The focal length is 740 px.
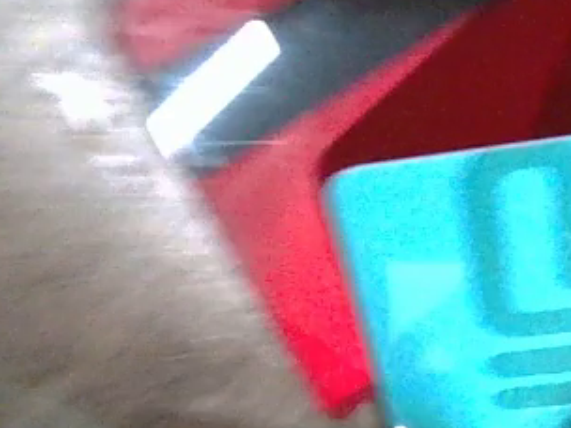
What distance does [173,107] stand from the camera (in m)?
0.070

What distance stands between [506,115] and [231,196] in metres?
0.037

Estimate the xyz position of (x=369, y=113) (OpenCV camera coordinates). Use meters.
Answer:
(0.009, -0.011, 0.080)

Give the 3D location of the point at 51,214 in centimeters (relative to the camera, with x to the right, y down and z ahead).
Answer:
(-2.0, 0.0, 6.8)

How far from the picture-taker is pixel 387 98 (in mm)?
80

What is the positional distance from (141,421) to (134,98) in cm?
3.3

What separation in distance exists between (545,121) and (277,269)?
4.1 centimetres

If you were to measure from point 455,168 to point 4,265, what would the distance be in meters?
0.042

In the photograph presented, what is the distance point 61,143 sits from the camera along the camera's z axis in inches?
2.62

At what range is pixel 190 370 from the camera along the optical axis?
0.079m

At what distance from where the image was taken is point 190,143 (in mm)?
72

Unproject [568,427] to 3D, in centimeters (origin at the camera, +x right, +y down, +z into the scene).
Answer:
(3.5, 2.7, 8.7)

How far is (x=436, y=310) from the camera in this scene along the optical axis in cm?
8.1

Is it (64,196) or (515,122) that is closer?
(64,196)

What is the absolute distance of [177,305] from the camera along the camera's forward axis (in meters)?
0.076

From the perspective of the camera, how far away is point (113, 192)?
7.0cm

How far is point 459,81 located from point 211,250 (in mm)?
34

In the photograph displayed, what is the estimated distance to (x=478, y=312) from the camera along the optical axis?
80 millimetres

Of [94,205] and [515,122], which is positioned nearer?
[94,205]

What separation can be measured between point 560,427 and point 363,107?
4.7cm
